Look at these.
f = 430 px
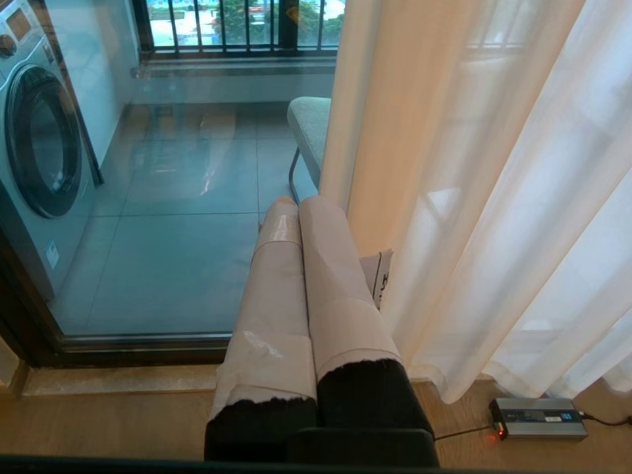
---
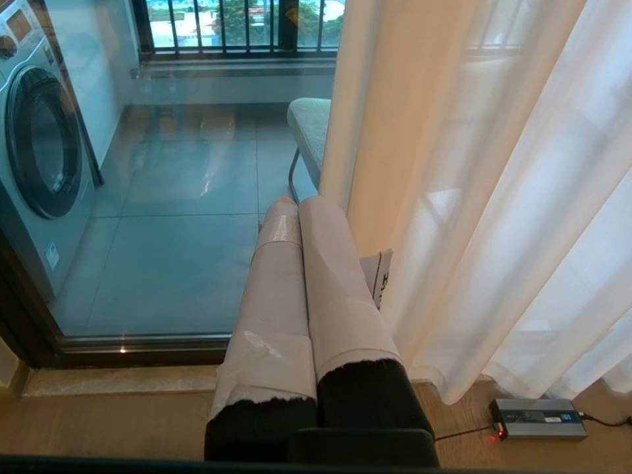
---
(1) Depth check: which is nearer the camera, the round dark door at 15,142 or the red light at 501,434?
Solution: round dark door
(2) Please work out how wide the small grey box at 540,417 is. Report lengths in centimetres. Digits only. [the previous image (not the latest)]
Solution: 10.5
